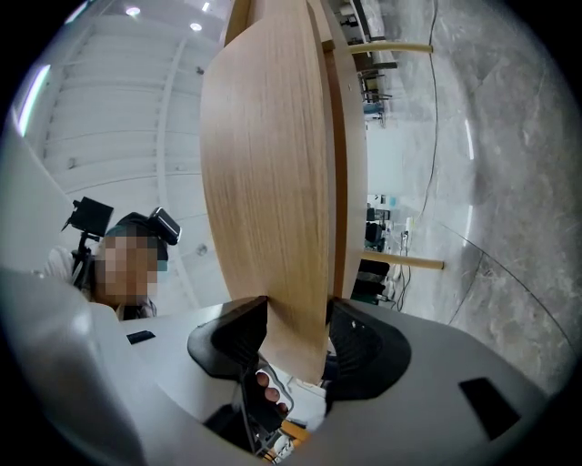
<question>Depth to the point at (193, 168), please. [metres] Digits only.</question>
<answer>1.90</answer>
<question>If I'm looking through this camera, how far away is the point at (202, 286)? [metres] Digits only.</question>
<answer>2.24</answer>
<question>How far off is the point at (202, 286) from the point at (313, 246)? [metres] Digits only.</question>
<answer>3.00</answer>
